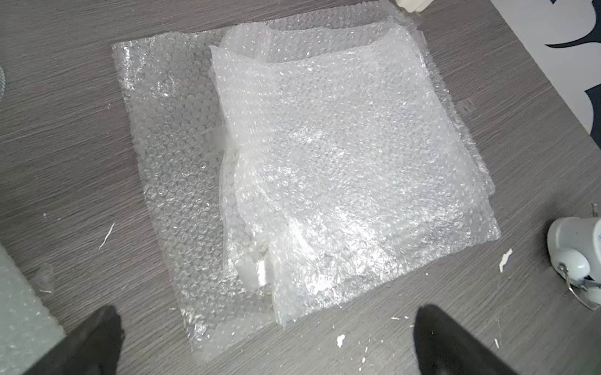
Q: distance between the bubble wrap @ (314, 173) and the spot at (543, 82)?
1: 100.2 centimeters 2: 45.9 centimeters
2
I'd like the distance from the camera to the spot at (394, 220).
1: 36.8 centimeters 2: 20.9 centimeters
1
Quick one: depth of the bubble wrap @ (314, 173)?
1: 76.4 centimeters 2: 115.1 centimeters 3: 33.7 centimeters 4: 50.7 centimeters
3
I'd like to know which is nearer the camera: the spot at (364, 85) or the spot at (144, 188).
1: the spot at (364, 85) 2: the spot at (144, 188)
2
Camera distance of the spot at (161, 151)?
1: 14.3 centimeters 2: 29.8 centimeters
2
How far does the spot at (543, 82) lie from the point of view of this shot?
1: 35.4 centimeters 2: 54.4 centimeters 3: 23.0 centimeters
2
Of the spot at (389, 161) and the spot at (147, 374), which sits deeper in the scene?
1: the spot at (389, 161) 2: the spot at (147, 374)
1
